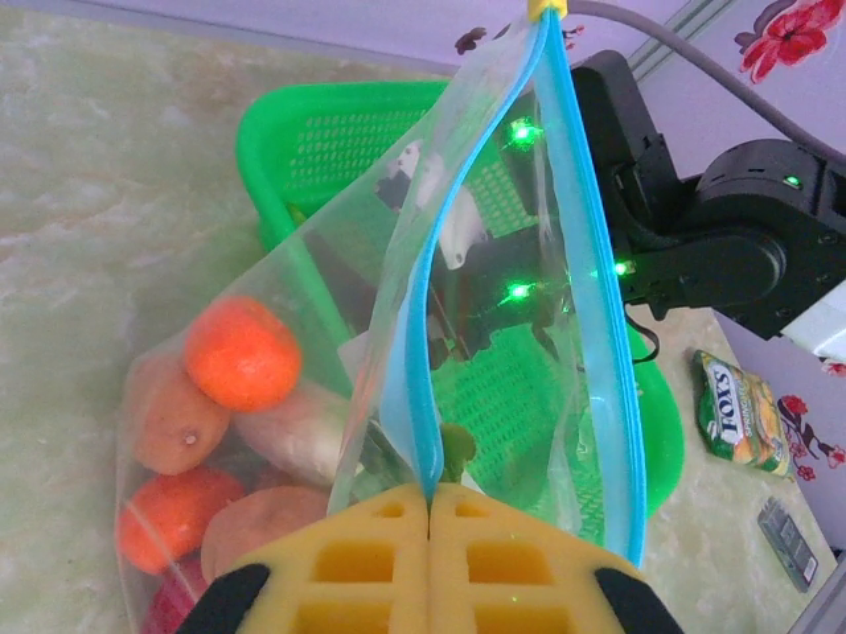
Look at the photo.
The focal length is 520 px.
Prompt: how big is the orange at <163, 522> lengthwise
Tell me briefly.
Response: Somewhere around 6.2 centimetres.

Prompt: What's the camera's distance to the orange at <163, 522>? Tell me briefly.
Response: About 25.9 centimetres.

